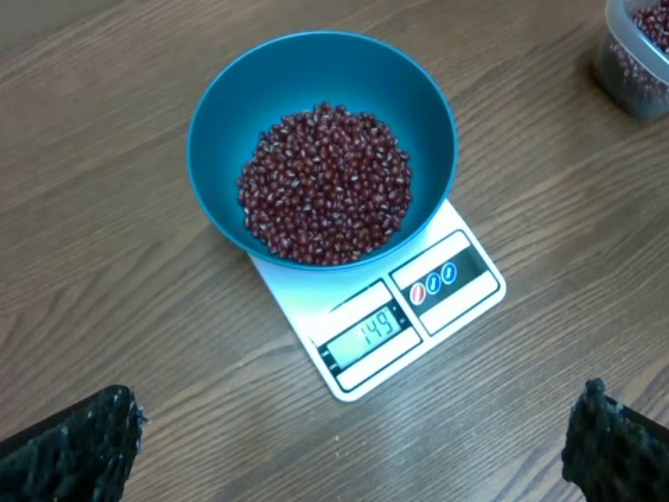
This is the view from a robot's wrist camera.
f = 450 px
jaw alignment to the blue bowl at pixel x=307, y=69: 4 centimeters to the left; 5 centimeters up
finger-to-white scale at pixel x=372, y=313 gap: 24 centimeters
the blue bowl at pixel x=307, y=69 offset from the jaw tips along pointing direction: 28 centimeters
